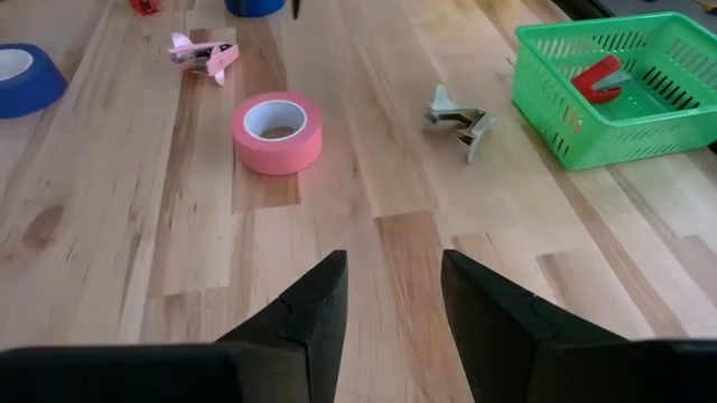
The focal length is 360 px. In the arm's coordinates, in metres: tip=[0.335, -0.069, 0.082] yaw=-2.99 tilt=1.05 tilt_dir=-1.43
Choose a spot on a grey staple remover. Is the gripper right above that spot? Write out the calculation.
Grey staple remover: pixel (459, 119)
Going straight down, the gripper lands at: (382, 358)
Error right in the picture ≈ 0.062 m
Error up in the picture ≈ 0.165 m
Picture right, in the arm's axes = (cos(yaw), sin(yaw)) = (cos(-2.99), sin(-2.99)) = (-0.989, -0.151)
Picture up, in the arm's axes = (-sin(yaw), cos(yaw)) = (0.151, -0.989)
Move = error right * picture right + error up * picture up = 0.062 * (-0.989, -0.151) + 0.165 * (0.151, -0.989) = (-0.036, -0.173) m
Target = tip + move = (0.335, -0.069) + (-0.036, -0.173) = (0.299, -0.242) m
Distance to move = sqrt((-0.036)^2 + (-0.173)^2) = 0.177 m
Lined up (within 0.02 m)? 0.177 >= 0.02, so no
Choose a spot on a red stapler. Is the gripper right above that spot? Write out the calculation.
Red stapler: pixel (601, 77)
Going straight down, the gripper lands at: (382, 358)
Error right in the picture ≈ 0.178 m
Error up in the picture ≈ 0.204 m
Picture right, in the arm's axes = (cos(yaw), sin(yaw)) = (cos(-2.99), sin(-2.99)) = (-0.989, -0.151)
Picture up, in the arm's axes = (-sin(yaw), cos(yaw)) = (0.151, -0.989)
Move = error right * picture right + error up * picture up = 0.178 * (-0.989, -0.151) + 0.204 * (0.151, -0.989) = (-0.145, -0.229) m
Target = tip + move = (0.335, -0.069) + (-0.145, -0.229) = (0.190, -0.298) m
Distance to move = sqrt((-0.145)^2 + (-0.229)^2) = 0.271 m
Lined up (within 0.02 m)? 0.271 >= 0.02, so no
